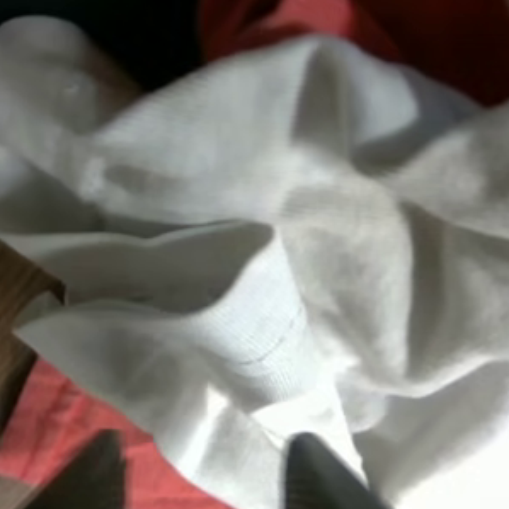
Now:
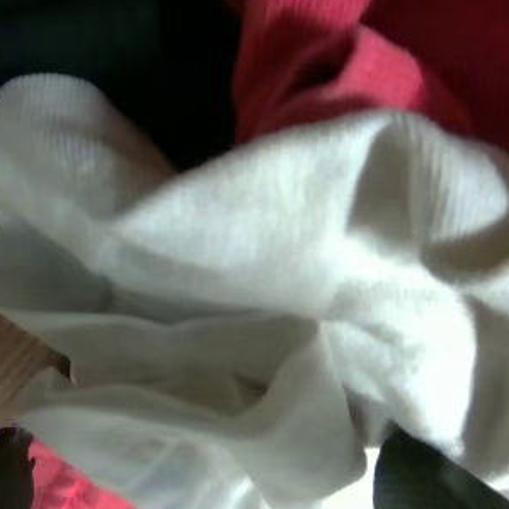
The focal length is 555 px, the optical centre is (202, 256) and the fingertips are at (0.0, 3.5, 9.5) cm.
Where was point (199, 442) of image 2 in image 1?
[178, 349]
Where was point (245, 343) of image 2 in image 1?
[215, 250]
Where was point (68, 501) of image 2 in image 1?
[66, 425]
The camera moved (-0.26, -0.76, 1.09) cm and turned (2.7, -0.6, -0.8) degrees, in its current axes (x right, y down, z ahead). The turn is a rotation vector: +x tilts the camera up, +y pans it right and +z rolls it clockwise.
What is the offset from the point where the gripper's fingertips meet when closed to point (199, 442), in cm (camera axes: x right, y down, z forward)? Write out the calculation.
Same point in image 1: (178, 349)
Lens distortion: small
With the camera's turn undone = (178, 349) rotated by (-2.7, 0.6, 0.8) degrees = (182, 376)
Parallax in y = 376 − 442 = -66 px
Pixels from centre = 376 − 256 = 120 px
Depth = (focal length × move down − pixels from centre × move ahead) ÷ parallax = (555 × (-0.76) − 120 × 1.09) ÷ (-66) = (-421.8 − 130.8) ÷ (-66) = -552.6 ÷ (-66) = 8.4 cm
Right of the camera = (x − centre x) × depth ÷ focal length = (199 − 202) × 8.4 ÷ 555 = 0.0 cm
Down from the camera = (y − centre y) × depth ÷ focal length = (442 − 256) × 8.4 ÷ 555 = 2.8 cm
From the fingertips = (right, down, depth) − fingertips = (0.0, 2.8, 8.4) − (0.0, 3.5, 9.5) = (0.0, -0.7, -1.1) cm
Between the fingers? maybe
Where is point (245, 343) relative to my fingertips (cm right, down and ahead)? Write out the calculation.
Same point in image 1: (215, 250)
Lens distortion: small
With the camera's turn undone = (215, 250) rotated by (-2.7, 0.6, 0.8) degrees = (221, 276)
Parallax in y = 276 − 343 = -67 px
Pixels from centre = 276 − 256 = 20 px
Depth = (focal length × move down − pixels from centre × move ahead) ÷ parallax = (555 × (-0.76) − 20 × 1.09) ÷ (-67) = (-421.8 − 21.8) ÷ (-67) = -443.6 ÷ (-67) = 6.6 cm
Right of the camera = (x − centre x) × depth ÷ focal length = (245 − 202) × 6.6 ÷ 555 = 0.5 cm
Down from the camera = (y − centre y) × depth ÷ focal length = (343 − 256) × 6.6 ÷ 555 = 1.0 cm
From the fingertips = (right, down, depth) − fingertips = (0.5, 1.0, 6.6) − (0.0, 3.5, 9.5) = (0.5, -2.5, -2.9) cm
Between the fingers? no
